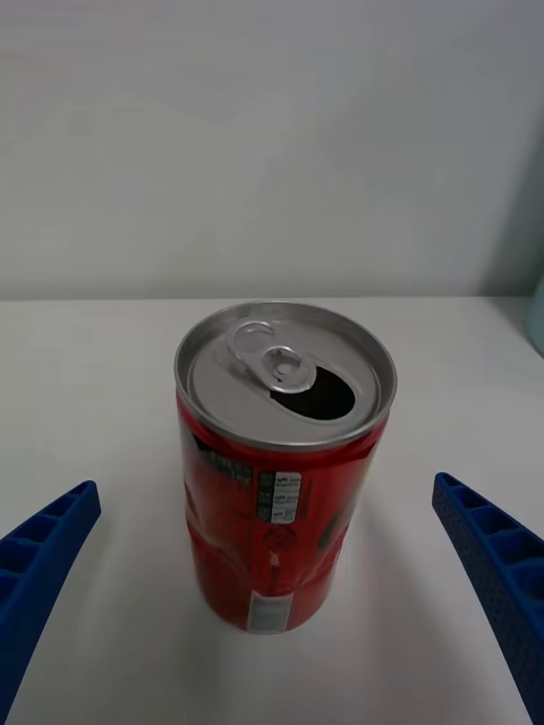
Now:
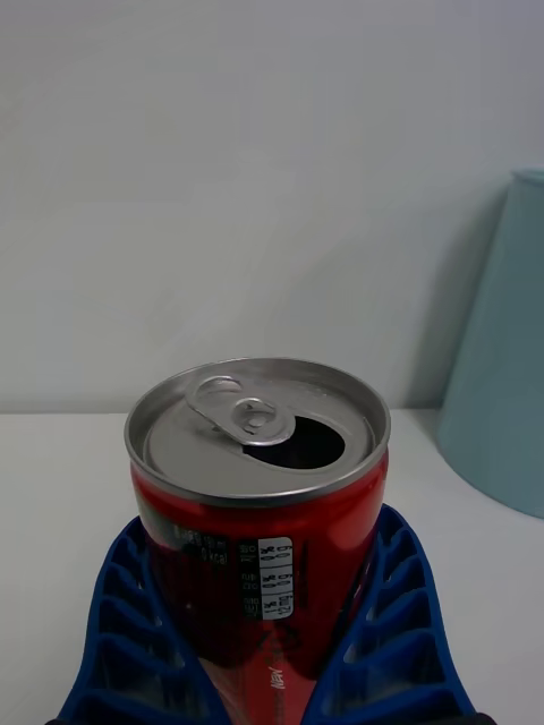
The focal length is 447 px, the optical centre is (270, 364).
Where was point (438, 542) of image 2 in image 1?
out of view
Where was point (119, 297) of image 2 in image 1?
[115, 130]
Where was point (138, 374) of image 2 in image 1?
[149, 245]
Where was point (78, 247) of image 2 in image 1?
[50, 48]
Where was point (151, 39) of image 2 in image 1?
out of view
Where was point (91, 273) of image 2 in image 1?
[73, 92]
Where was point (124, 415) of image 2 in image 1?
[135, 299]
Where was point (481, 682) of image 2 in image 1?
out of view
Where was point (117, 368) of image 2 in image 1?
[122, 237]
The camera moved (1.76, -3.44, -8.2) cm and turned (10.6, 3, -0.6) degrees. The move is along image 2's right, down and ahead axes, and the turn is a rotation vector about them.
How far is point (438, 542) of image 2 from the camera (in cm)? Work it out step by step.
Same point in image 1: out of view, so can't triangulate
Depth by eye ≈ 30.4 cm
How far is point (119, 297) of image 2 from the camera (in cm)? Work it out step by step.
Same point in image 1: (115, 130)
Lens distortion: small
Without the rotation = (115, 130) rotated by (-10.6, -3, 0.6) degrees = (103, 222)
Parallax in y = 222 - 297 = -75 px
Pixels from centre = 222 - 364 = -142 px
Depth = (focal length × move down - pixels from centre × move ahead) / parallax = (447 × (-3.44) - (-142) × (-8.2)) / (-75) = (-1537.68 - 1164.4) / (-75) = -2702.08 / (-75) = 36.0 cm
